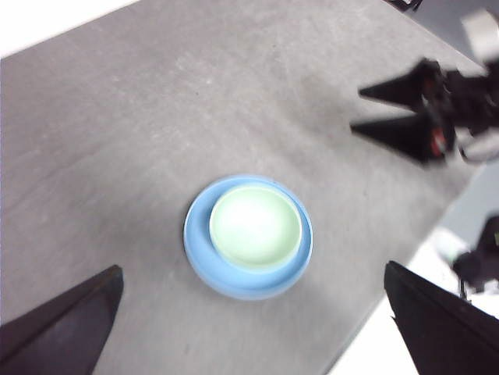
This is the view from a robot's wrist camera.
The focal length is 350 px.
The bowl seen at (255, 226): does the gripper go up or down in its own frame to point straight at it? Down.
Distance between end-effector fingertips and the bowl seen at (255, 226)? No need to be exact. 44cm.
